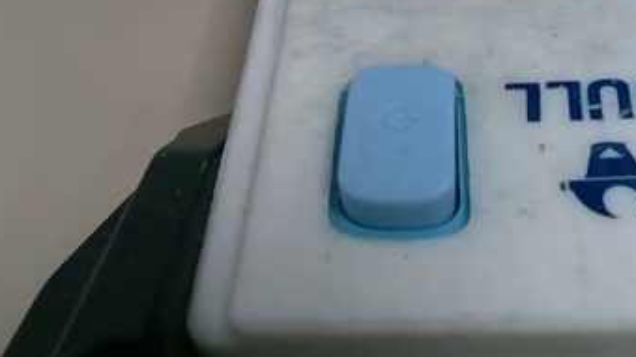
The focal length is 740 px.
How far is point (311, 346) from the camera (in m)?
0.061
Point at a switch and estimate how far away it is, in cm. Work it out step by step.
Position in the image: (397, 152)
Edges: (339, 147), (457, 147)
Apparent span = 457 − 339 = 118 px
True span ≈ 1.1 cm
Depth = focal length × true span / apparent span = 740 × 1.1 / 118 = 6.9 cm
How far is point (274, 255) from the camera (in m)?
0.063
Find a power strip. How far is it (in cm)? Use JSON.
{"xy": [513, 232], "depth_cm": 6.5}
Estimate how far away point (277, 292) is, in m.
0.061
